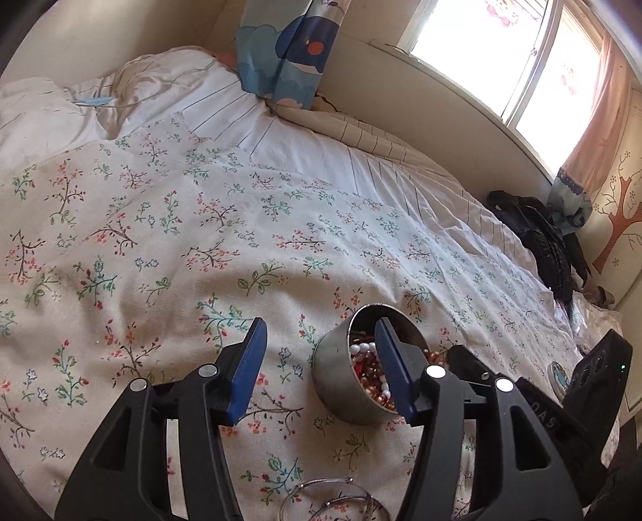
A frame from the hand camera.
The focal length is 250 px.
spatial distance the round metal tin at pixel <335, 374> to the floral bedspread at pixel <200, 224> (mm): 217
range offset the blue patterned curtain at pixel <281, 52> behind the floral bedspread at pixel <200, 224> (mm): 308
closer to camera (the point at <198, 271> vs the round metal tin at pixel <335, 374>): round metal tin at pixel <335, 374>
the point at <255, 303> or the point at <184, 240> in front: point at <255, 303>
